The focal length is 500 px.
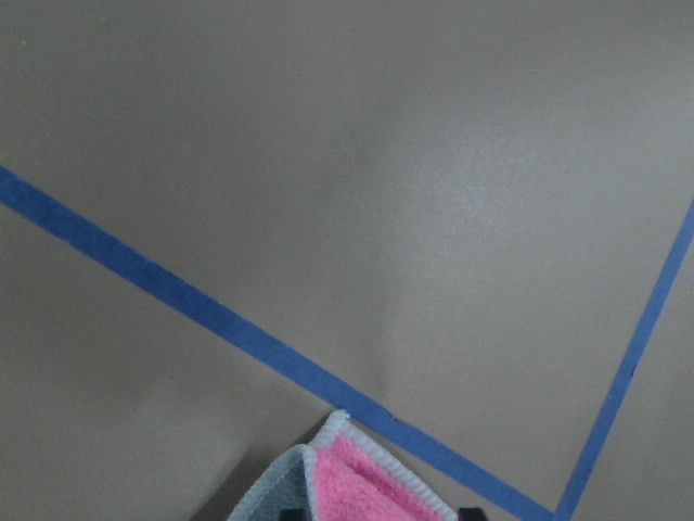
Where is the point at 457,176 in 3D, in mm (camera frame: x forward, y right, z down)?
(218, 48, -37)

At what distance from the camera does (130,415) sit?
0.567ft

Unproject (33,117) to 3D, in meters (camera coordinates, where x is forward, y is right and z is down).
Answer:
(0.167, -0.105, -0.048)

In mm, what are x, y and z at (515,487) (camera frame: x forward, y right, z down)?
(220, 74, 99)

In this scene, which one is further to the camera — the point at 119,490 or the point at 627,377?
the point at 627,377

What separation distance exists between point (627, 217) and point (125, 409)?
23.8 cm

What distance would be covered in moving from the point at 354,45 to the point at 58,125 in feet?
0.376

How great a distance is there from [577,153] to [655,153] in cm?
5.0

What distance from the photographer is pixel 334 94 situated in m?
0.202

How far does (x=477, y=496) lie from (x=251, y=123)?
0.179 m

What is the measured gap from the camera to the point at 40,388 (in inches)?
6.48

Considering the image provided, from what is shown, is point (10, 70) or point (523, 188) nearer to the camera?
point (10, 70)

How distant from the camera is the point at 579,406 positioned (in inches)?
9.18

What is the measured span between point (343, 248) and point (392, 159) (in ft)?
0.141

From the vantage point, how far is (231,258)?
186 mm

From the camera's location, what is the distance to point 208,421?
7.12 inches

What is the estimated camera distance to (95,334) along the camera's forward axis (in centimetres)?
17.0

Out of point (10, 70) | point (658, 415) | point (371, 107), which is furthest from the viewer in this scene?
point (658, 415)

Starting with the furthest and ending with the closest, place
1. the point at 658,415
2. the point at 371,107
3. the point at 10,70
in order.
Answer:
the point at 658,415 > the point at 371,107 > the point at 10,70

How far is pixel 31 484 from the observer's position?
0.163m

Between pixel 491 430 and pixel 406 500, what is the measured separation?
0.048 meters

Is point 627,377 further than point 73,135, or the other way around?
point 627,377

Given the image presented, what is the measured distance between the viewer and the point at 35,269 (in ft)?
0.543
